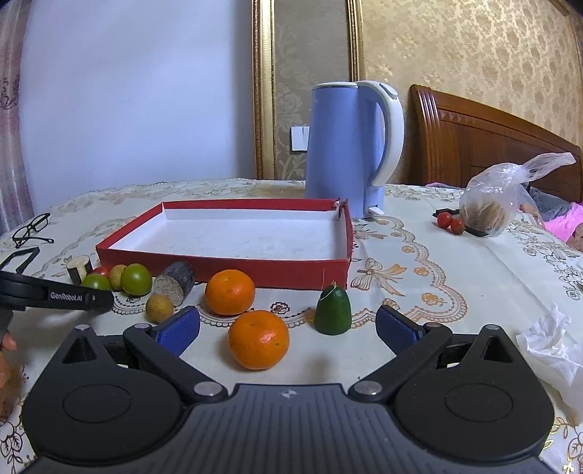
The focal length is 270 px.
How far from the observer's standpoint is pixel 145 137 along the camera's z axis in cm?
95.0

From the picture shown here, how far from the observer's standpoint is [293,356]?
0.19m

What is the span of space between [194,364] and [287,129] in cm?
89.7

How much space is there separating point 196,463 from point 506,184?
47.9cm

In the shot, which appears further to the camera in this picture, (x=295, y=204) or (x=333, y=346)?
(x=295, y=204)

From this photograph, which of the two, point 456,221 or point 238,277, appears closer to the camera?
point 238,277

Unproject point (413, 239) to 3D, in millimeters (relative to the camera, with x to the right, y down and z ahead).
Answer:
(183, -5, 373)

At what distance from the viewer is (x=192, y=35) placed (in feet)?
2.63

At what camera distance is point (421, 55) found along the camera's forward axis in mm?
873

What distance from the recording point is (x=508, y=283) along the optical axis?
0.25 metres

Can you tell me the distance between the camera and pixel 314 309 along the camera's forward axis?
0.24m

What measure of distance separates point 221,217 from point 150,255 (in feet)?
0.61

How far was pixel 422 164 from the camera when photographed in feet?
3.20

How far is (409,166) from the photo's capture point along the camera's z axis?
105.8 cm

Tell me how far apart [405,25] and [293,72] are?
584 millimetres

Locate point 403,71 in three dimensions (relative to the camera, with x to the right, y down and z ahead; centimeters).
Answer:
(48.2, -72.1, 90.3)

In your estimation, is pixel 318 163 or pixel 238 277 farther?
pixel 318 163

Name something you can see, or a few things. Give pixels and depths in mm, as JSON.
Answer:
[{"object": "orange", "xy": [259, 339], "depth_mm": 171}]
